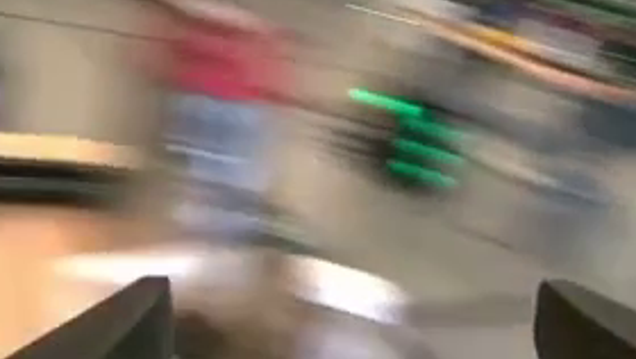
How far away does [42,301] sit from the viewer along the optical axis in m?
0.582

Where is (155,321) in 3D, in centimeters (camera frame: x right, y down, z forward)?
(-2.1, 1.9, 9.6)

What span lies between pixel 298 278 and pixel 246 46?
0.708 ft

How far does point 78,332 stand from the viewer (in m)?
0.084

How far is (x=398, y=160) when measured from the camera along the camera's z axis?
3747 mm

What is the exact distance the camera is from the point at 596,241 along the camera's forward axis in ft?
11.345

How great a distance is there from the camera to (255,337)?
508 mm

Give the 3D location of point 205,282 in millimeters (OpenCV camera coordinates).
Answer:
(-86, 79, 559)

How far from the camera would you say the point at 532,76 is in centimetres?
352.4

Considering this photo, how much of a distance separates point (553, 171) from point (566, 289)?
11.746 feet

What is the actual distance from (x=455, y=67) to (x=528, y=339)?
4.841 ft

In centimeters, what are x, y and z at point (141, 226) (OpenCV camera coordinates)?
(-15.5, 4.1, 64.4)

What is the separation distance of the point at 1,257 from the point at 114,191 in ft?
0.380

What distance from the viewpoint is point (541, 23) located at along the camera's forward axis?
3.500 meters

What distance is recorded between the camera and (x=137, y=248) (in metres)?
0.648

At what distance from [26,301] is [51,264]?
0.213 feet

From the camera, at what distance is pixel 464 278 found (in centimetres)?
305.2
